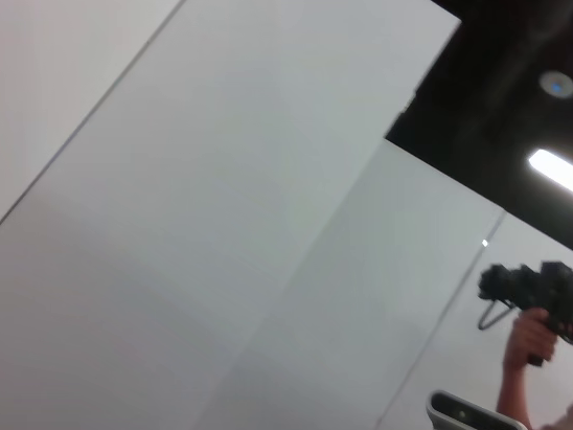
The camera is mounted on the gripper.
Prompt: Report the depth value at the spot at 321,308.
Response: It's 1545 millimetres away.

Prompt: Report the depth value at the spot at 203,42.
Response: It's 1030 millimetres away.

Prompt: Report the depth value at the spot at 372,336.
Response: It's 1537 millimetres away.

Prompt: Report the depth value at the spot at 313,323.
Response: It's 1533 millimetres away.

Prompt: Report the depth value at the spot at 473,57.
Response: It's 3721 millimetres away.

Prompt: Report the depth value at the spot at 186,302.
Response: It's 944 millimetres away.

